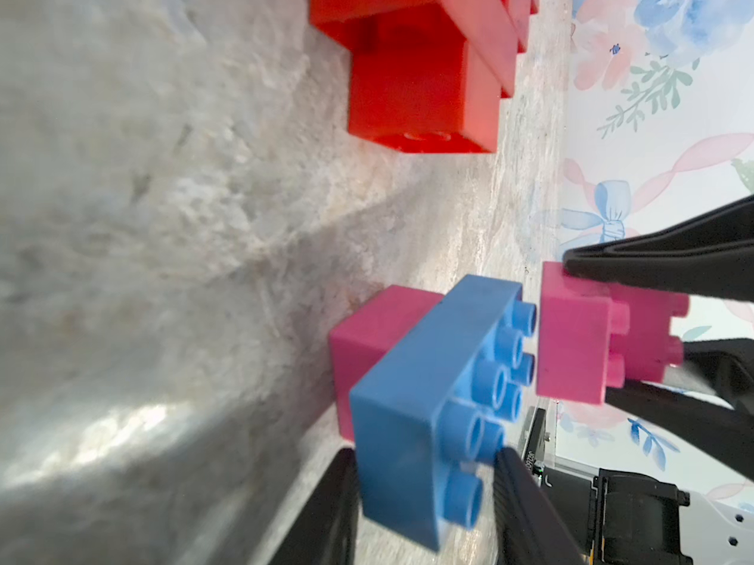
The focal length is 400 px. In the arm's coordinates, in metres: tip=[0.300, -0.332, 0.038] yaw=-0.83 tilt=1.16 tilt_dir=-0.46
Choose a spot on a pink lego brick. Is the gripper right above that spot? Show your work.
Pink lego brick: pixel (596, 344)
Spot straight below the gripper: (347, 436)
Error right in the image ≈ 0.038 m
Error up in the image ≈ 0.019 m
Image right, in the arm's axes = (cos(yaw), sin(yaw)) = (cos(-0.83), sin(-0.83)) = (0.675, -0.738)
Image up, in the arm's axes = (-sin(yaw), cos(yaw)) = (0.738, 0.675)
Move = error right × image right + error up × image up = 0.038 × (0.675, -0.738) + 0.019 × (0.738, 0.675) = (0.040, -0.015) m
Goal = tip + move = (0.300, -0.332) + (0.040, -0.015) = (0.340, -0.347) m
Length of the move = √(0.040² + (-0.015)²) = 0.043 m
Lined up (within 0.02 m)? 0.043 ≥ 0.02, so no
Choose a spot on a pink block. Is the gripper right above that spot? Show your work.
Pink block: pixel (377, 326)
Spot straight below the gripper: (347, 436)
Error right in the image ≈ 0.004 m
Error up in the image ≈ 0.028 m
Image right, in the arm's axes = (cos(yaw), sin(yaw)) = (cos(-0.83), sin(-0.83)) = (0.675, -0.738)
Image up, in the arm's axes = (-sin(yaw), cos(yaw)) = (0.738, 0.675)
Move = error right × image right + error up × image up = 0.004 × (0.675, -0.738) + 0.028 × (0.738, 0.675) = (0.023, 0.016) m
Goal = tip + move = (0.300, -0.332) + (0.023, 0.016) = (0.323, -0.316) m
Length of the move = √(0.023² + 0.016²) = 0.028 m
Lined up (within 0.02 m)? 0.028 ≥ 0.02, so no
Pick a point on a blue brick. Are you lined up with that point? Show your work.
Blue brick: pixel (437, 394)
Spot straight below the gripper: (347, 436)
Error right in the image ≈ -0.014 m (measured in the arm's xy plane; from this camera angle, the point appears right of the landing spot)
Error up in the image ≈ 0.025 m
Image right, in the arm's axes = (cos(yaw), sin(yaw)) = (cos(-0.83), sin(-0.83)) = (0.675, -0.738)
Image up, in the arm's axes = (-sin(yaw), cos(yaw)) = (0.738, 0.675)
Move = error right × image right + error up × image up = -0.014 × (0.675, -0.738) + 0.025 × (0.738, 0.675) = (0.009, 0.027) m
Goal = tip + move = (0.300, -0.332) + (0.009, 0.027) = (0.309, -0.305) m
Length of the move = √(0.009² + 0.027²) = 0.028 m
Lined up (within 0.02 m)? 0.028 ≥ 0.02, so no
